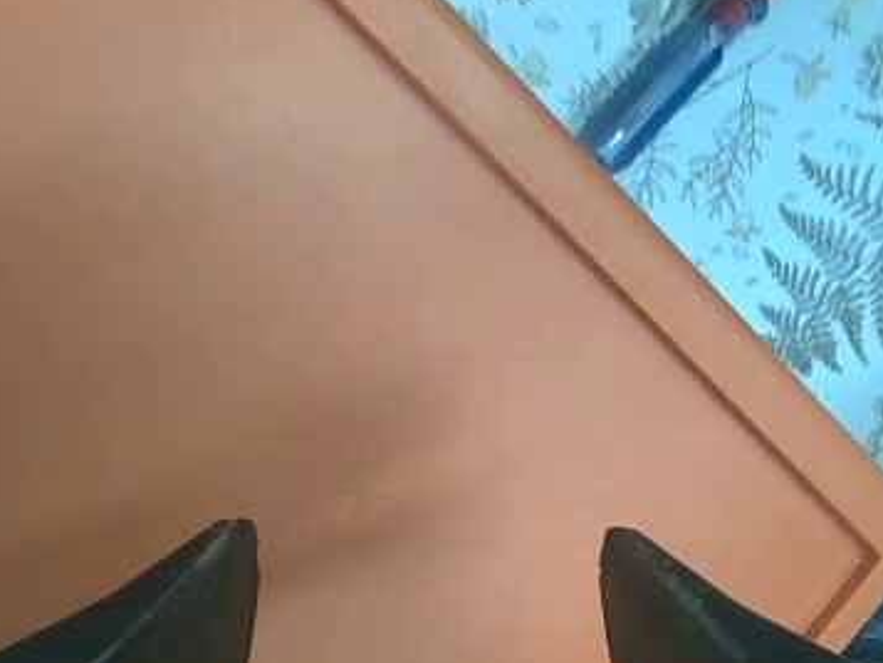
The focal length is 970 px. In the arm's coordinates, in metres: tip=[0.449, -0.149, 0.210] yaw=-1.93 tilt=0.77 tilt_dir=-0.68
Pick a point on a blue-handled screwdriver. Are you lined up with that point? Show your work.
Blue-handled screwdriver: pixel (688, 55)
Where the gripper would land if it went straight down: (366, 490)
Offset right in the picture ≈ 0.140 m
Offset up in the picture ≈ 0.116 m
Picture right, in the arm's axes = (cos(yaw), sin(yaw)) = (cos(-1.93), sin(-1.93)) = (-0.352, -0.936)
Picture up, in the arm's axes = (-sin(yaw), cos(yaw)) = (0.936, -0.352)
Move = offset right * picture right + offset up * picture up = 0.140 * (-0.352, -0.936) + 0.116 * (0.936, -0.352) = (0.059, -0.172) m
Goal = tip + move = (0.449, -0.149) + (0.059, -0.172) = (0.508, -0.321) m
Length of the move = sqrt(0.059^2 + (-0.172)^2) = 0.182 m
Lined up (within 0.02 m)? 0.182 >= 0.02, so no
